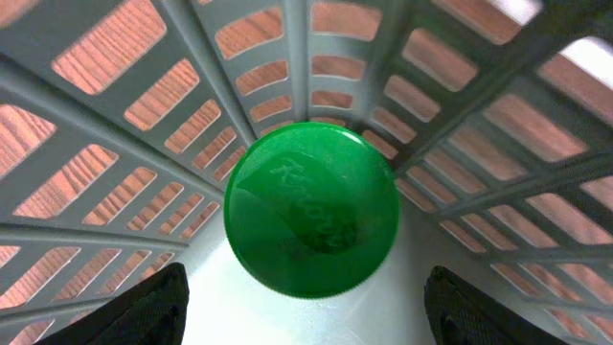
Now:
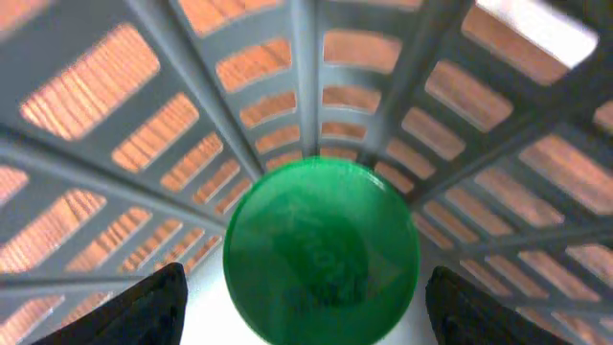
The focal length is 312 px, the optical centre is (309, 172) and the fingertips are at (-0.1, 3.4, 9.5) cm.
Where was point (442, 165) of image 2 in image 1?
[421, 128]
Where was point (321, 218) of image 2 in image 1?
[311, 176]
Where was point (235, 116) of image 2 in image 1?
[232, 83]
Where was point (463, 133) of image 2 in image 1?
[437, 95]
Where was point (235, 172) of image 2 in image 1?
[231, 140]
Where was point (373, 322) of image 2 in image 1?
[357, 262]
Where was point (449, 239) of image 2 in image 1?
[431, 201]
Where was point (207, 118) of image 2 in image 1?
[207, 84]
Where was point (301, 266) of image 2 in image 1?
[293, 219]
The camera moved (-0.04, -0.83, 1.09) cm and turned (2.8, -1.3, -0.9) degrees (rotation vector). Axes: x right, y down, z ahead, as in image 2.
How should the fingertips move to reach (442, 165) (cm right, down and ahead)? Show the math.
In image 1: (421, 128)
Lens distortion: small
Corrected for the turn = (421, 128) rotated by (-2.8, 1.3, 0.9) degrees = (429, 145)
Parallax in y = 145 - 165 = -20 px
Pixels from centre = 145 - 172 = -27 px
Depth = (focal length × move down - pixels from centre × move ahead) / parallax = (312 × (-0.83) - (-27) × 1.09) / (-20) = (-258.96 - (-29.43)) / (-20) = -229.53 / (-20) = 11.5 cm
Right of the camera = (x - centre x) × depth / focal length = (442 - 309) × 11.5 / 312 = 4.9 cm
Down from the camera = (y - centre y) × depth / focal length = (165 - 172) × 11.5 / 312 = -0.3 cm
Offset = (right, down, depth) - fingertips = (4.9, -0.3, 11.5) - (-0.1, 3.4, 9.5) = (5.0, -3.7, 2.0) cm
Is that point where the fingertips would close? no
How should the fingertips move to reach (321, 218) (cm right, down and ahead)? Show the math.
In image 1: (311, 176)
Lens distortion: small
Corrected for the turn = (311, 176) rotated by (-2.8, 1.3, 0.9) degrees = (318, 191)
Parallax in y = 191 - 218 = -27 px
Pixels from centre = 191 - 172 = 19 px
Depth = (focal length × move down - pixels from centre × move ahead) / parallax = (312 × (-0.83) - 19 × 1.09) / (-27) = (-258.96 - 20.71) / (-27) = -279.67 / (-27) = 10.4 cm
Right of the camera = (x - centre x) × depth / focal length = (321 - 309) × 10.4 / 312 = 0.4 cm
Down from the camera = (y - centre y) × depth / focal length = (218 - 172) × 10.4 / 312 = 1.5 cm
Offset = (right, down, depth) - fingertips = (0.4, 1.5, 10.4) - (-0.1, 3.4, 9.5) = (0.5, -1.9, 0.9) cm
Is that point where the fingertips would close? no
